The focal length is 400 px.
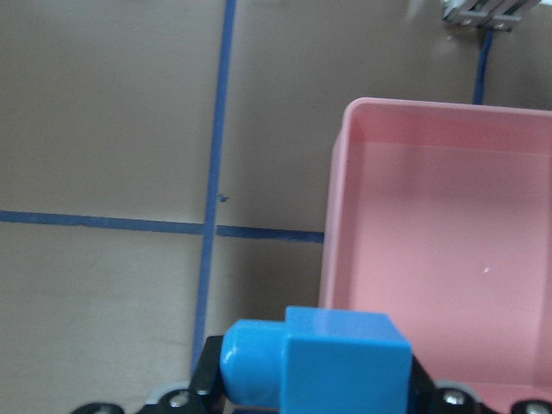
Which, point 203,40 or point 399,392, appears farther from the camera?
point 203,40

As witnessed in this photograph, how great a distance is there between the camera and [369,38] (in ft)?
1.265

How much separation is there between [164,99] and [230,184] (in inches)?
4.04

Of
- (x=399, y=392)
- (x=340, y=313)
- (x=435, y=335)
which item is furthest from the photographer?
(x=435, y=335)

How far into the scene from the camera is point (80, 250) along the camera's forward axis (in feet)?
1.244

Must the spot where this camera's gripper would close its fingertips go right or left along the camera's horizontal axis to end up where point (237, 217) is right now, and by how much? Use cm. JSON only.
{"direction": "left", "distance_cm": 5.1}

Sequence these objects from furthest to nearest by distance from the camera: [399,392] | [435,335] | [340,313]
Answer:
[435,335] → [340,313] → [399,392]

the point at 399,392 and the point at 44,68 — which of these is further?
the point at 44,68

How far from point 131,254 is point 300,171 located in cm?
17.9

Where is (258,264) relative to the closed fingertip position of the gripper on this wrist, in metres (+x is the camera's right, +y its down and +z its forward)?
(-0.031, -0.004, 0.220)

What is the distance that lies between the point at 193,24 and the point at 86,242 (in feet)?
0.761

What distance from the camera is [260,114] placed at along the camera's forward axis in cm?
38.3

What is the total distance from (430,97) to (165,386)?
1.230ft

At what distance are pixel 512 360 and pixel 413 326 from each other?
10.2 cm

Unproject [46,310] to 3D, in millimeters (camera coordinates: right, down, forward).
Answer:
(-220, 97, 378)

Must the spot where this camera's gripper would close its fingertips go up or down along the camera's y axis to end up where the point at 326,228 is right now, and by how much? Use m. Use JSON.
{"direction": "up", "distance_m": 0.039}

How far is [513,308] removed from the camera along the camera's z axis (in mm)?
381

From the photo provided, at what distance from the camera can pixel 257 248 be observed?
381 millimetres

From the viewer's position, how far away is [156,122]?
0.382m

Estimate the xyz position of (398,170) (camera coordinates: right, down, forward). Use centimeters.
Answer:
(11.4, -3.6, 38.0)

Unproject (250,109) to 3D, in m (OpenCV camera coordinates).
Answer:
(-0.027, -0.095, 0.383)

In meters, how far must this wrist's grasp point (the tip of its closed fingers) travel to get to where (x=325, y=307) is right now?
0.156

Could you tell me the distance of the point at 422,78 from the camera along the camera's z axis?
38.6 centimetres

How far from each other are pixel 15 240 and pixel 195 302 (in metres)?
0.180

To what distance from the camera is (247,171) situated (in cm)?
38.2

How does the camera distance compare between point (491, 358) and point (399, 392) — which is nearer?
point (399, 392)

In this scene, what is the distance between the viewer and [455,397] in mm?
107
